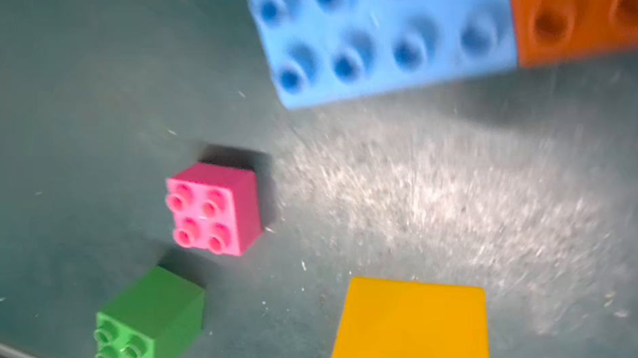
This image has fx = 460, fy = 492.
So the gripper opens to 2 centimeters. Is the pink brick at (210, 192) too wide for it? yes
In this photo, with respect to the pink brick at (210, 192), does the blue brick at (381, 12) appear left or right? right
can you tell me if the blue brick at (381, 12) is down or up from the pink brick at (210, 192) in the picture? up
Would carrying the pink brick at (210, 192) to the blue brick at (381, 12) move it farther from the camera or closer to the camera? closer
